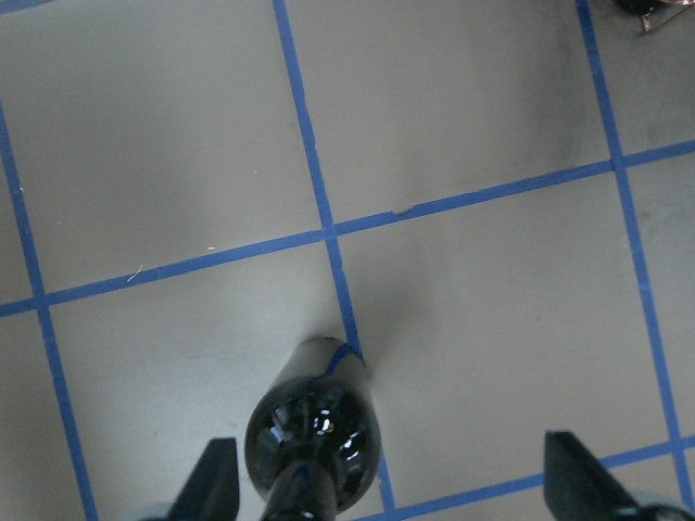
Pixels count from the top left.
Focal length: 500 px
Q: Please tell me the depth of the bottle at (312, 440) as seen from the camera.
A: Depth: 23.9 centimetres.
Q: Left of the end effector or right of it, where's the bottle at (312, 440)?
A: My answer: left.
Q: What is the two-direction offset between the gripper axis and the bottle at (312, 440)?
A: It's 3.0 centimetres left and 3.4 centimetres down.
